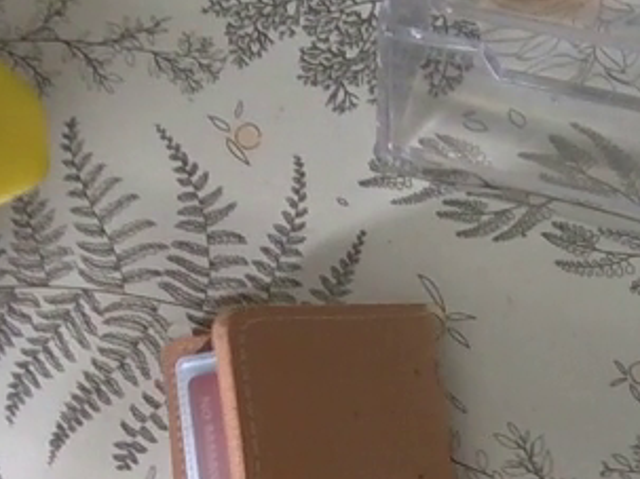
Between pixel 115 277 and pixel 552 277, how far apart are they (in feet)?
0.39

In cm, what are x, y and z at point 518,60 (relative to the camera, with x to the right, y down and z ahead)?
(5.1, -4.6, 22.5)

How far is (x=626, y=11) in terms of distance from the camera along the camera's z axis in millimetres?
222

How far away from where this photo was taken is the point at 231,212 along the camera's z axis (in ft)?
0.77

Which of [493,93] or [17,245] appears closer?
[493,93]

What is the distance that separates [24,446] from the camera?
0.23 m

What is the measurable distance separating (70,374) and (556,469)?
0.14 meters

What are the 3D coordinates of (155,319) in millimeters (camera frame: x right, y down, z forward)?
(-47, 23, 232)

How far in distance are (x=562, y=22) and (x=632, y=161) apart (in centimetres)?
4.1

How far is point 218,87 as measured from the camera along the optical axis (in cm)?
24.2

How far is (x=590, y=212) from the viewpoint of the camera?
0.21 meters

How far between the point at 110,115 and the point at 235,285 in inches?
2.60

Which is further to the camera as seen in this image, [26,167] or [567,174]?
[567,174]

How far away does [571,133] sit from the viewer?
0.715ft

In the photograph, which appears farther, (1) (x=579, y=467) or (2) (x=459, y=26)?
(2) (x=459, y=26)

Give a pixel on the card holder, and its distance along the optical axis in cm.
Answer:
(343,452), 13.8 cm

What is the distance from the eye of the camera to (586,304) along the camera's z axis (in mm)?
210

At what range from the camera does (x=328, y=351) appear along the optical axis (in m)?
0.14
